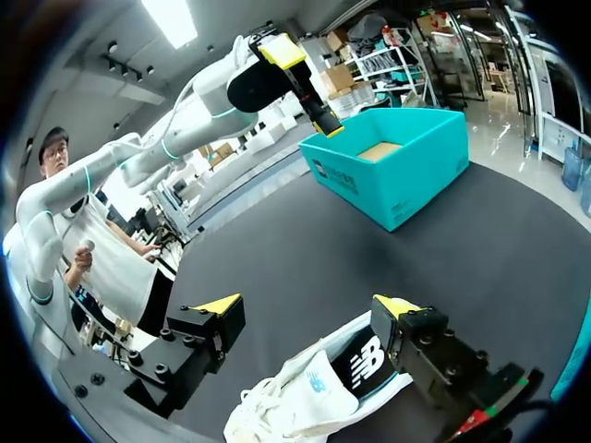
### How far from the camera would you say point 154,223 is?
66.0 inches

### Work out how far point 320,193 is from the camera's viewpoint.
21.8 inches

### Is the camera more than 6 inches away from point 400,164? Write 1 for yes and 0 for no.
1

